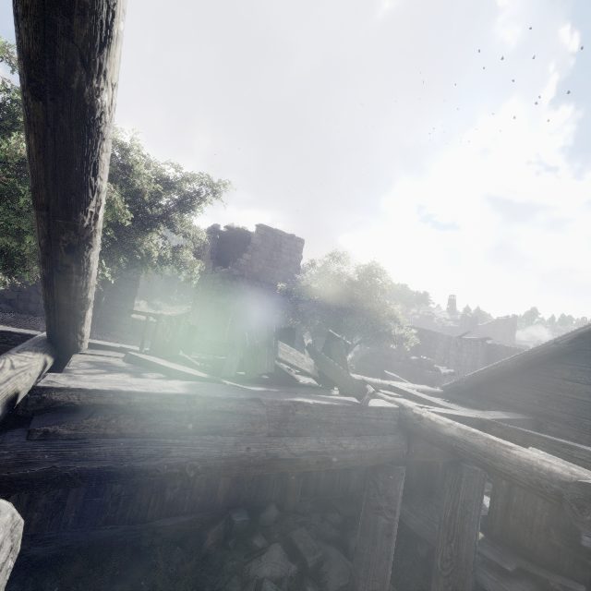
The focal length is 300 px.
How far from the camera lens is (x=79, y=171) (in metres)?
2.00

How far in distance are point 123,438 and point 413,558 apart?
7.45 m

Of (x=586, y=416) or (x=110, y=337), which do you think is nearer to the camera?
(x=586, y=416)

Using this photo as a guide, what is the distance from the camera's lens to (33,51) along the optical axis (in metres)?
1.49

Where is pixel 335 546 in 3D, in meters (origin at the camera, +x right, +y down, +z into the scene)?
(0.78, 4.90, 5.77)

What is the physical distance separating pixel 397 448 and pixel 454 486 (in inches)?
81.5

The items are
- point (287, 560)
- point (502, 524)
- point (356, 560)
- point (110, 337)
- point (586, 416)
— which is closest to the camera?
point (356, 560)

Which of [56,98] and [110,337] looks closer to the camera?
[56,98]

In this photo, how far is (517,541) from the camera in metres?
6.71

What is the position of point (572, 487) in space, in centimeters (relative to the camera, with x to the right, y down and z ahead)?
(258, 178, 274)

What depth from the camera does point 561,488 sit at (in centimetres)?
288

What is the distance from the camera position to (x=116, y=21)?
1515 mm

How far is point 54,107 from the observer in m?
1.67

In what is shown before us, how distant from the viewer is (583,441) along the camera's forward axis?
6004mm

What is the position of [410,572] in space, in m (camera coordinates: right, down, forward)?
(2.40, 5.77, 6.16)

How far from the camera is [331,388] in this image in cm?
531

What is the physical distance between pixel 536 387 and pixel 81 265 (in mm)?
9123

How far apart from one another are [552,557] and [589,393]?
3.51 metres

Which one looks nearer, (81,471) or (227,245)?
(81,471)

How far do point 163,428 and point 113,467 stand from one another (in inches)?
18.2

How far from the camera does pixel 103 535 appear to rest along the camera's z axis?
4789mm

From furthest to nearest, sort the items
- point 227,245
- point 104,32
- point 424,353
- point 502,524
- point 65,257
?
1. point 227,245
2. point 424,353
3. point 502,524
4. point 65,257
5. point 104,32

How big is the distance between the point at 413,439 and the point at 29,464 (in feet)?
15.1
